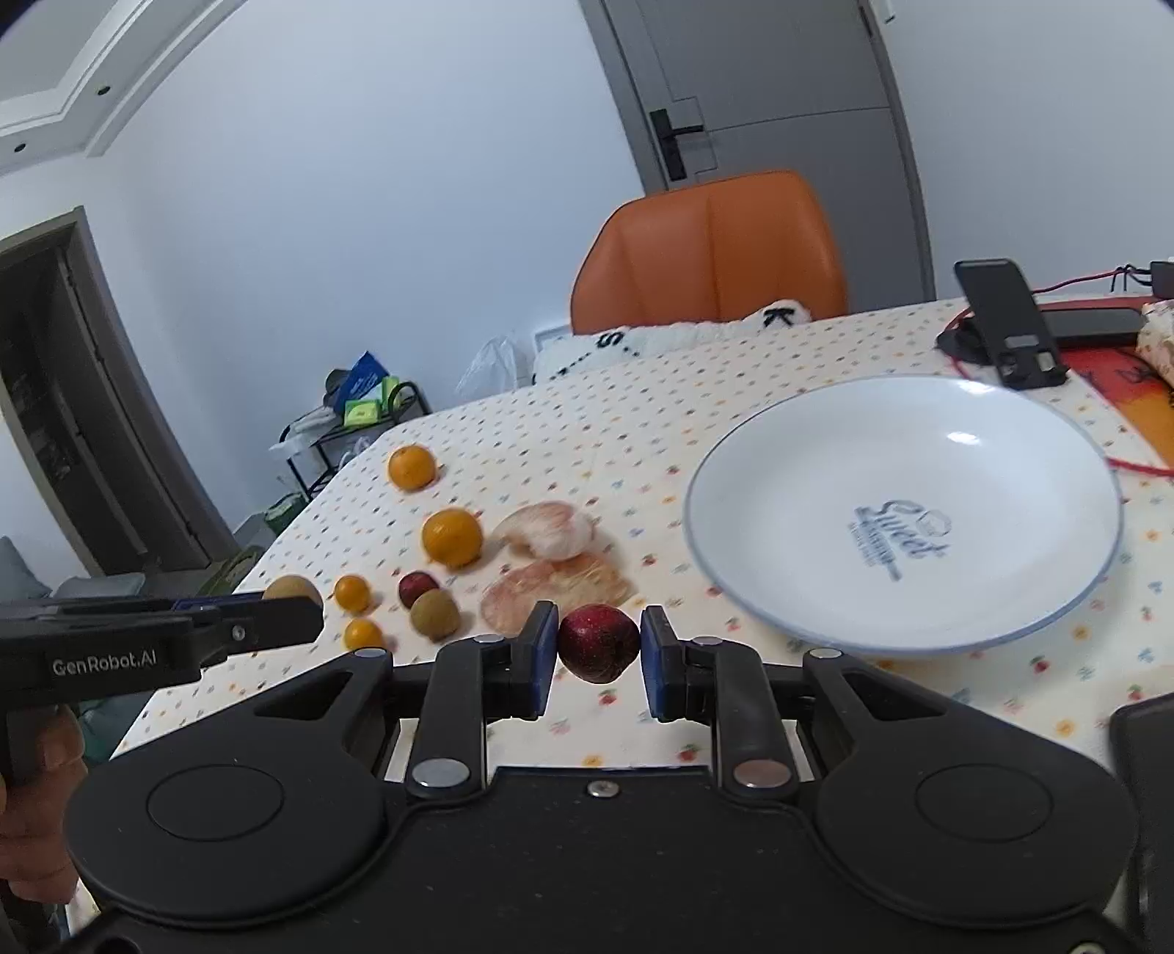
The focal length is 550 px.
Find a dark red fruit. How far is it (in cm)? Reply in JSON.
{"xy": [597, 643], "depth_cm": 12.3}
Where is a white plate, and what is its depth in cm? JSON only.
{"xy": [764, 579], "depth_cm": 23.3}
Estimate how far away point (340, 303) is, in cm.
184.0
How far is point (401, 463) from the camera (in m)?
0.449
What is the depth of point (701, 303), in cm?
85.6
